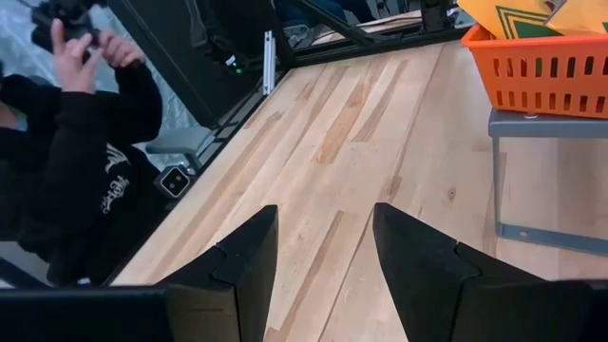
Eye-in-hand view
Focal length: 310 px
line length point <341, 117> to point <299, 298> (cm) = 32.3
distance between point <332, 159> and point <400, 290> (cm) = 39.2
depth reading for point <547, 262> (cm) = 25.6
